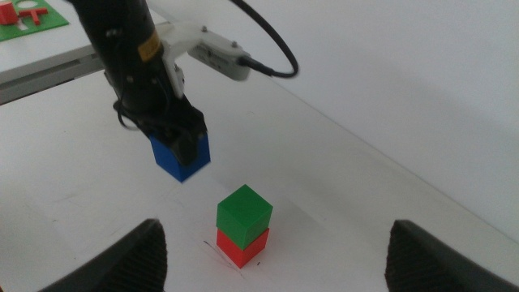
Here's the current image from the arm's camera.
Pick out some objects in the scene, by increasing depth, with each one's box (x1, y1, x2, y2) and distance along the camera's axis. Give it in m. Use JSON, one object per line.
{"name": "green cube", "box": [217, 185, 272, 250], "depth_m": 0.438}
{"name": "red block", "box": [217, 228, 269, 268], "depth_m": 0.482}

